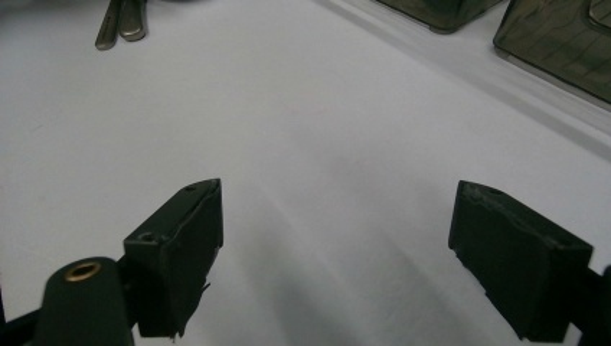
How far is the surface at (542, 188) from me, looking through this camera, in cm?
12.9 cm
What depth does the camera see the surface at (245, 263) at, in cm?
12.2 cm
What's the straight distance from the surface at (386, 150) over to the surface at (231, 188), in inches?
2.9 in
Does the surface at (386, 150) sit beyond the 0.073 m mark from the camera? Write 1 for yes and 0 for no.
1
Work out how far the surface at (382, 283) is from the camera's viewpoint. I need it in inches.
4.4 in
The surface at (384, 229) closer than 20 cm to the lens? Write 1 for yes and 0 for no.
1
